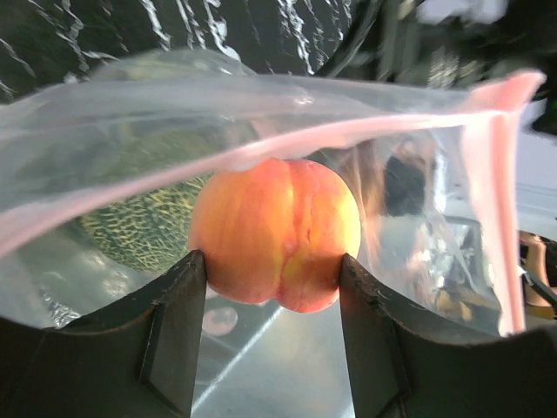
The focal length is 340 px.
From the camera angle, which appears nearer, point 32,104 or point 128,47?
point 32,104

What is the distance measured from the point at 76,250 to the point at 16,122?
112 millimetres

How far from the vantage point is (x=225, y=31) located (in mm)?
390

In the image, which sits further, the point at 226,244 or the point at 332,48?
the point at 332,48

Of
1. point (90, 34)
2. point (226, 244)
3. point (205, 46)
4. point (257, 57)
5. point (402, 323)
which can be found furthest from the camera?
point (257, 57)

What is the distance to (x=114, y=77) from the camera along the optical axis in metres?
0.306

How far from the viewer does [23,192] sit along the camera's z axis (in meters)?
0.245

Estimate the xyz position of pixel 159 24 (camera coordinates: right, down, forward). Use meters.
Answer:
(-0.119, -0.186, 0.333)

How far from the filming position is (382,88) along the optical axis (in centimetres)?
23.9

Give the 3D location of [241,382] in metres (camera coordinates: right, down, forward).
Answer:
(-0.052, 0.232, 0.459)

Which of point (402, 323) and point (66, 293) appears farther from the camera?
point (66, 293)

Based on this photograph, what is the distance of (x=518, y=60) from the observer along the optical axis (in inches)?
9.18

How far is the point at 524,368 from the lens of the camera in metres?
0.038

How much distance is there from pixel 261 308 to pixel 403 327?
0.420 meters

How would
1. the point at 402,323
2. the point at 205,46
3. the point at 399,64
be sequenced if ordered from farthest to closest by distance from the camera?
the point at 205,46
the point at 399,64
the point at 402,323

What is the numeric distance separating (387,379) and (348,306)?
0.046 m

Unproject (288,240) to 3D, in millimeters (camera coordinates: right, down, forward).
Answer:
(4, 12, 139)

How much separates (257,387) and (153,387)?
0.455 meters

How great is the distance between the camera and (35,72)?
26.5 cm

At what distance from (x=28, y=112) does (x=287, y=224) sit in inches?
9.87

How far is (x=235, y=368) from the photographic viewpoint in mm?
448

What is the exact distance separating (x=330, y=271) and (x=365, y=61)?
14.8 centimetres

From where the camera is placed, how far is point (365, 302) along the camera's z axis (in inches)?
3.90
